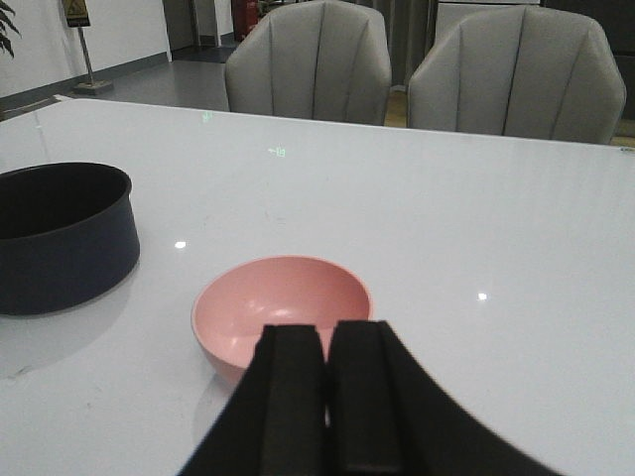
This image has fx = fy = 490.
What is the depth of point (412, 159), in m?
0.77
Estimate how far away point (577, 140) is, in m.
1.14
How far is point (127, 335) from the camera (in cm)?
42.6
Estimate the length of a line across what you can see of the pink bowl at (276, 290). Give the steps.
Physical size ≈ 13.3 cm
Edge pixels: (197, 336), (363, 285)
Apparent size = √((363 − 197)² + (336 − 285)²) = 174 px
